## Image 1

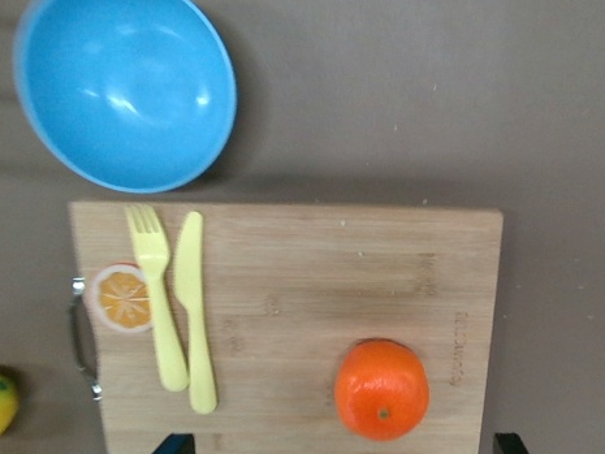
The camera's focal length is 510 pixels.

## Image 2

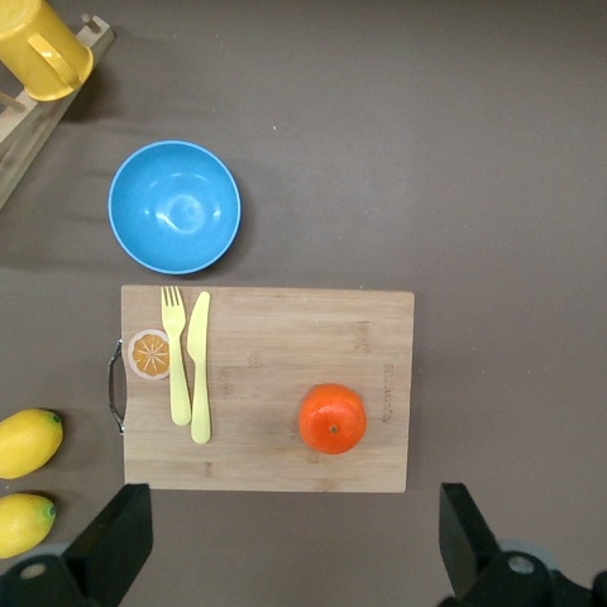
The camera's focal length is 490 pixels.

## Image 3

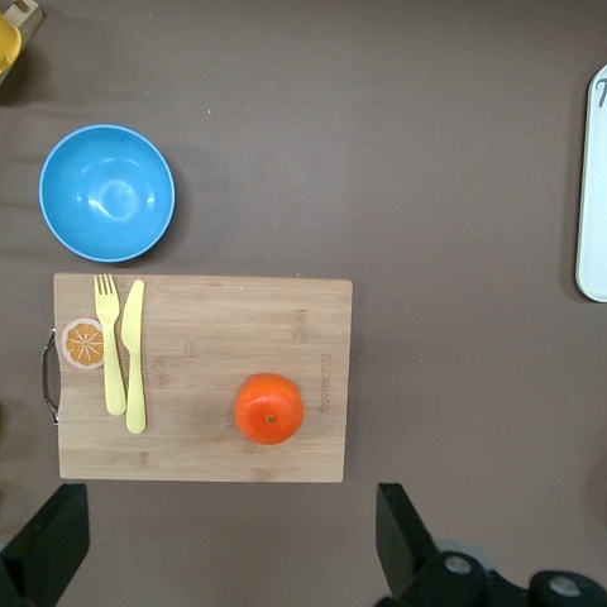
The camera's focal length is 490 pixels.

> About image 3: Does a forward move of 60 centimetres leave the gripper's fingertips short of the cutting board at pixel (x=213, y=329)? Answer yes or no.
no
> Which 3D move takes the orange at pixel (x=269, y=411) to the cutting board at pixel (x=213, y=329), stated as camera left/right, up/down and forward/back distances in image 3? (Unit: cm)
left by 6.1 centimetres, up by 8.2 centimetres, forward by 4.4 centimetres
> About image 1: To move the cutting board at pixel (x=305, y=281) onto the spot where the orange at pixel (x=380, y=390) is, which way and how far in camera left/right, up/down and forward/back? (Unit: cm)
right by 5.9 centimetres, down by 7.8 centimetres, back by 3.1 centimetres
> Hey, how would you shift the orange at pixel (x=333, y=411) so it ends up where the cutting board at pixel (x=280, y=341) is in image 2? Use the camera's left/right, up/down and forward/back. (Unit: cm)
left by 5.9 centimetres, up by 6.9 centimetres, forward by 4.6 centimetres
